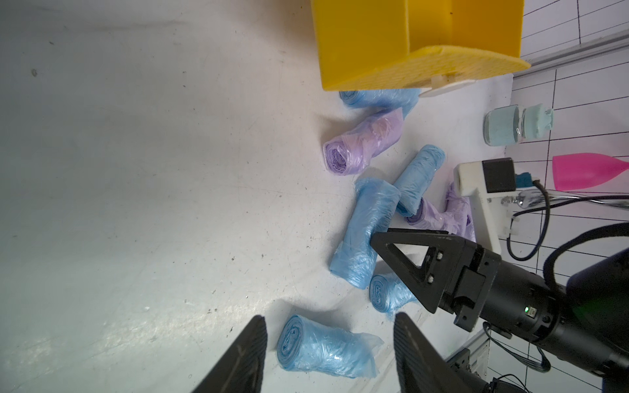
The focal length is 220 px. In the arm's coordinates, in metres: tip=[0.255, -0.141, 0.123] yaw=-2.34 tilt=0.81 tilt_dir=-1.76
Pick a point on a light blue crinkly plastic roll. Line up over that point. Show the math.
Light blue crinkly plastic roll: at (413, 180)
Going straight down, the gripper lands at: (235, 258)
Offset right in the image ≈ 0.216 m
Offset up in the image ≈ 0.057 m
Image right, in the arm's axes = (cos(yaw), sin(yaw)) = (cos(-2.34), sin(-2.34)) = (-0.696, -0.718)
Image up, in the arm's axes = (-sin(yaw), cos(yaw)) = (0.718, -0.696)
Move = offset right × image right + offset up × image up = 0.216 × (-0.696, -0.718) + 0.057 × (0.718, -0.696) = (-0.109, -0.195) m
New position = tip + move = (0.255, -0.141) + (-0.109, -0.195) = (0.146, -0.336) m
Distance to move = √((-0.109)² + (-0.195)²) = 0.223 m
Lined up before the move (within 0.02 m)? 0.223 ≥ 0.02, so no
